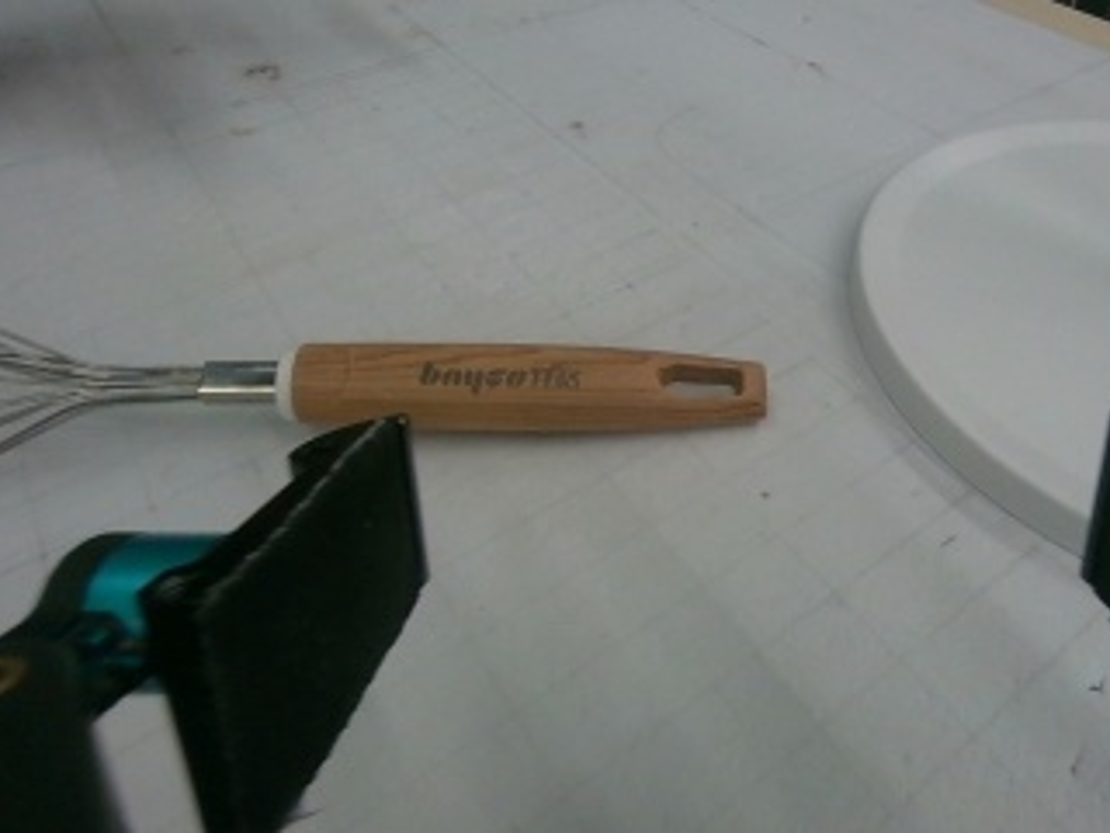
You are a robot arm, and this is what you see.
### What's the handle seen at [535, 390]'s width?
I'd say 21 mm.

